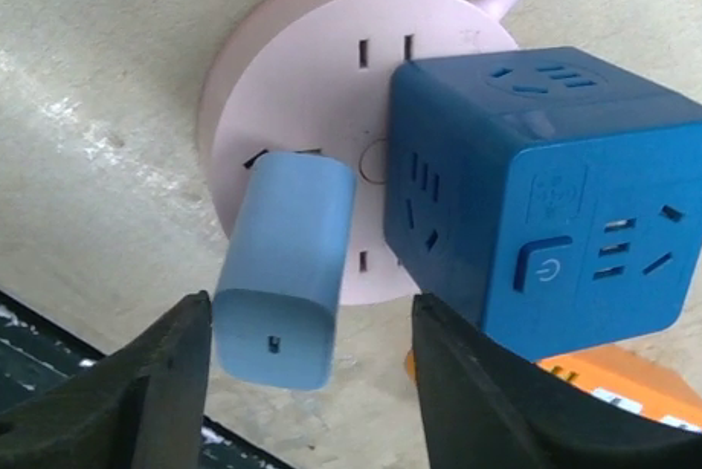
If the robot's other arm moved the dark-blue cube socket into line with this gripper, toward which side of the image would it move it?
Left

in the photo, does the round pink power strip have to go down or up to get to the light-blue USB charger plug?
Down

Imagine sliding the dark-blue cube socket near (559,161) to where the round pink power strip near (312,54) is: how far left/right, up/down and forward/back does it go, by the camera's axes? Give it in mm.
Left: 51 millimetres / up: 30 millimetres / forward: 38 millimetres

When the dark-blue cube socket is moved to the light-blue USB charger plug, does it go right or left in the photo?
Left

